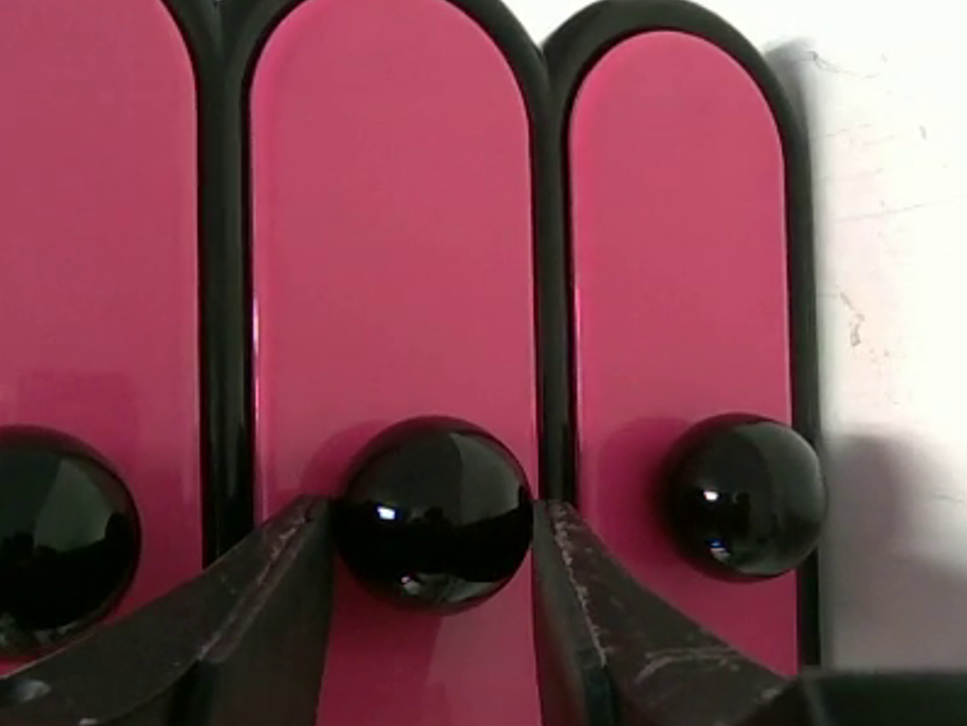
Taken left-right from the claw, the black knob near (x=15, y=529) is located 52 mm left.
